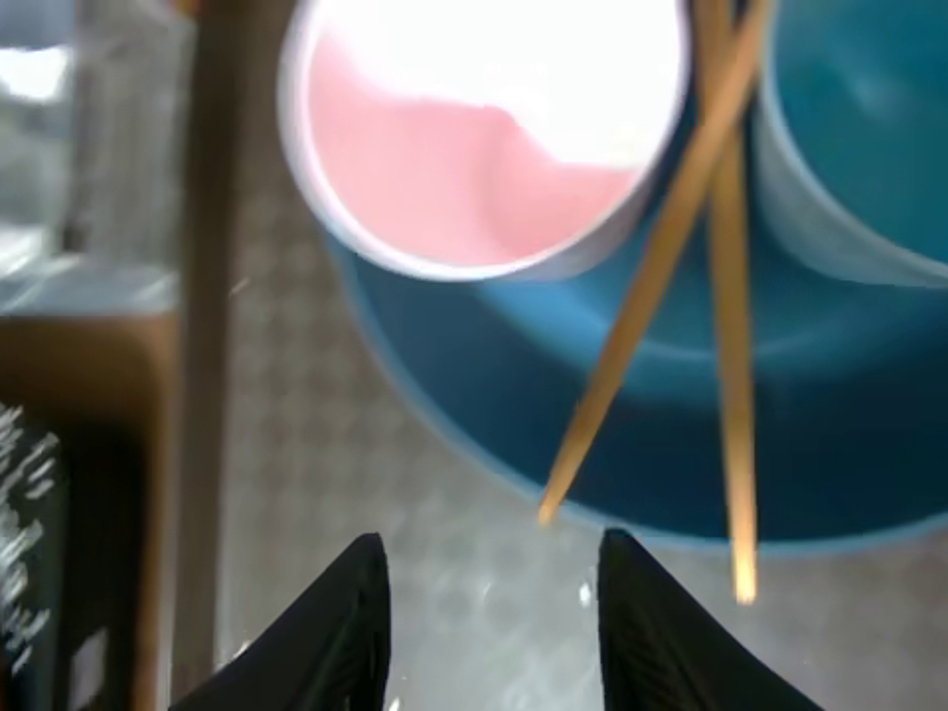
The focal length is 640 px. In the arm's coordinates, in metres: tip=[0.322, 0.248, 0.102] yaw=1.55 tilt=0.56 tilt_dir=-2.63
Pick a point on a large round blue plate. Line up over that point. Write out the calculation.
Large round blue plate: at (800, 465)
Where the gripper would land: (554, 513)
Offset right in the image ≈ 0.057 m
Offset up in the image ≈ 0.010 m
Image right, in the arm's axes = (cos(yaw), sin(yaw)) = (cos(1.55), sin(1.55)) = (0.021, 1.000)
Image up, in the arm's axes = (-sin(yaw), cos(yaw)) = (-1.000, 0.021)
Move = offset right × image right + offset up × image up = 0.057 × (0.021, 1.000) + 0.010 × (-1.000, 0.021) = (-0.009, 0.057) m
Target = tip + move = (0.322, 0.248) + (-0.009, 0.057) = (0.313, 0.305) m
Distance to move = √((-0.009)² + 0.057²) = 0.058 m
Already lined up (within 0.02 m)? 0.058 ≥ 0.02, so no
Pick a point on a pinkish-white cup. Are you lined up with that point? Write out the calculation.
Pinkish-white cup: at (484, 139)
Where the gripper would land: (554, 513)
Offset right in the image ≈ -0.009 m
Offset up in the image ≈ 0.080 m
Image right, in the arm's axes = (cos(yaw), sin(yaw)) = (cos(1.55), sin(1.55)) = (0.021, 1.000)
Image up, in the arm's axes = (-sin(yaw), cos(yaw)) = (-1.000, 0.021)
Move = offset right × image right + offset up × image up = -0.009 × (0.021, 1.000) + 0.080 × (-1.000, 0.021) = (-0.080, -0.007) m
Target = tip + move = (0.322, 0.248) + (-0.080, -0.007) = (0.242, 0.241) m
Distance to move = √((-0.080)² + (-0.007)²) = 0.080 m
Lined up (within 0.02 m)? 0.080 ≥ 0.02, so no
